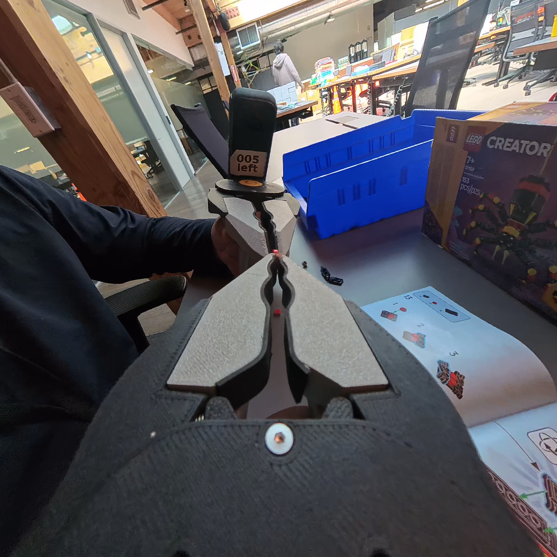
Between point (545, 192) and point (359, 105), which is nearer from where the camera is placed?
point (545, 192)

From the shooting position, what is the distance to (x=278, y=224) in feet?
0.615

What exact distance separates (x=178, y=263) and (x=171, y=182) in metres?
5.117

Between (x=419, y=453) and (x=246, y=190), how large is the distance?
0.236m

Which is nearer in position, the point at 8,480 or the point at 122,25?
the point at 8,480

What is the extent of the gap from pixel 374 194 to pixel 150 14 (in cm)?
710.2

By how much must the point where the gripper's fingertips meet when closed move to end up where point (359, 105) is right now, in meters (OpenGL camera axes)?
(1.600, 3.406, -4.458)

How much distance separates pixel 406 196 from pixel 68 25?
4.907 meters

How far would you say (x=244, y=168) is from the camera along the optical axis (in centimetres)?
26.5

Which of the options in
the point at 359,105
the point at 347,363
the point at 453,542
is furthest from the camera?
the point at 359,105

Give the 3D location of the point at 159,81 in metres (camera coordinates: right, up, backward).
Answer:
(-2.419, 4.001, -4.736)

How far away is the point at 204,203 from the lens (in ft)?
11.253

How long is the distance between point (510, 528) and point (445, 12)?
7.644 m

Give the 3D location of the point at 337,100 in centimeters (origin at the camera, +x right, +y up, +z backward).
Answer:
(123.6, 370.2, -486.9)

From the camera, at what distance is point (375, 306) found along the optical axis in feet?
0.824

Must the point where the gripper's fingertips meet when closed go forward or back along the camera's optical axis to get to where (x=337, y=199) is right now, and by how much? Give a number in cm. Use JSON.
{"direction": "forward", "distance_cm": 18.8}

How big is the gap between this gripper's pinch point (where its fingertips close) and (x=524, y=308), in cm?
23.2

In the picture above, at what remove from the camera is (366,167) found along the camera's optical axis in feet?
1.038

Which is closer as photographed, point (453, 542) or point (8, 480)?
point (453, 542)

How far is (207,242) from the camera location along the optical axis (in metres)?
0.356

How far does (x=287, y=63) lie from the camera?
3.242 metres

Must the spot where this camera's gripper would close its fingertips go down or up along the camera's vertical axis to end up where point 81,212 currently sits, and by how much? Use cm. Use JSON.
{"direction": "up", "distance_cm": 8.2}

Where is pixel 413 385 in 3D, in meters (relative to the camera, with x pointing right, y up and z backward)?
(0.037, -0.030, -0.065)

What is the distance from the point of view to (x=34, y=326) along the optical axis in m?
0.234

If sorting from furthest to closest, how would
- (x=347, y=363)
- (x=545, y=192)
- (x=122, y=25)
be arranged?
(x=122, y=25)
(x=545, y=192)
(x=347, y=363)

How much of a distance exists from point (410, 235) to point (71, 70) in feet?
3.626

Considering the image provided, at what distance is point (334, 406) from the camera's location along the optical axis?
0.193 feet
